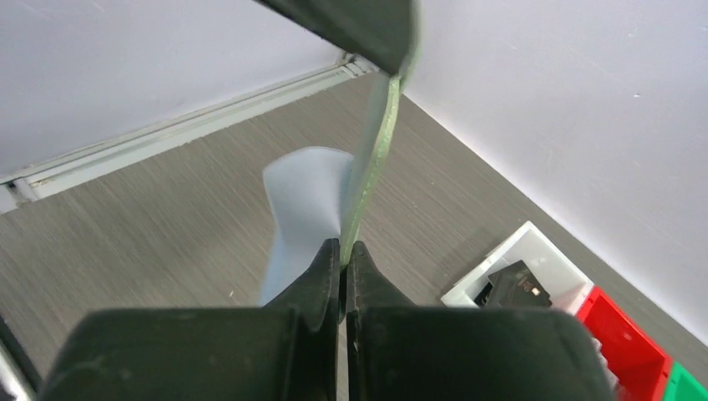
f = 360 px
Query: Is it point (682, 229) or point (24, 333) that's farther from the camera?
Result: Point (682, 229)
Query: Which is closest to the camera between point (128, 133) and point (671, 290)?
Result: Point (128, 133)
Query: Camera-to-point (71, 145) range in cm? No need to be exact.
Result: About 48 centimetres
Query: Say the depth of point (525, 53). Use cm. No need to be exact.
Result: About 61 centimetres
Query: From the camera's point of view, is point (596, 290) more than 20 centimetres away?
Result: Yes
